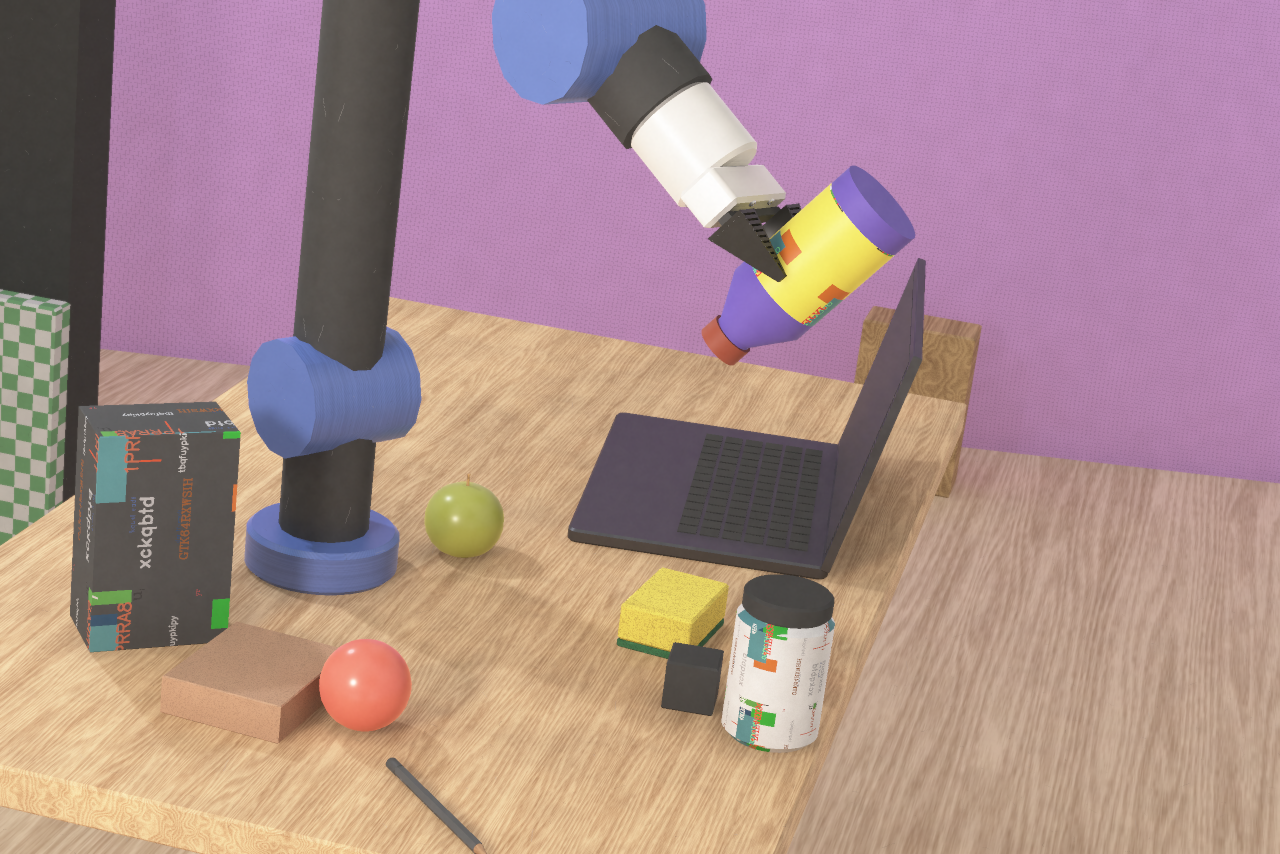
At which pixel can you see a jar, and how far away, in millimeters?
[779,663], 1663 millimeters

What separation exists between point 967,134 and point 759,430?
264.6cm

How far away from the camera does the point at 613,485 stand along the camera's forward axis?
2127mm

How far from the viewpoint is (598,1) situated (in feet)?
4.754

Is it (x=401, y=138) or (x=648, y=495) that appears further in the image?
(x=648, y=495)

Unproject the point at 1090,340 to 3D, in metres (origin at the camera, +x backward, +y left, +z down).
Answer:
(-5.011, -0.936, -0.180)

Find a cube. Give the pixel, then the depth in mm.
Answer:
(692, 679), 1727 mm

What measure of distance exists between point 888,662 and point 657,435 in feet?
5.922

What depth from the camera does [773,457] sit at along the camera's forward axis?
2.244 m

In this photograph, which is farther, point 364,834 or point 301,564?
point 301,564

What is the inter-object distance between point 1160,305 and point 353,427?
11.212ft

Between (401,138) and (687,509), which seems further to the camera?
(687,509)

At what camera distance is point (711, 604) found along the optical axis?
1844mm

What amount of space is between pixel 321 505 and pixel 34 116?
77.31 inches

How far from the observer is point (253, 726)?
1.619m

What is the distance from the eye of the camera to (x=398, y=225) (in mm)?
4951

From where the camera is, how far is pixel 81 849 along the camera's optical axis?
3.124m

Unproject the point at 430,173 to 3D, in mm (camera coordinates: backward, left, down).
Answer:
(-4915, 427, -517)

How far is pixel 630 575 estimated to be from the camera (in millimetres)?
1968
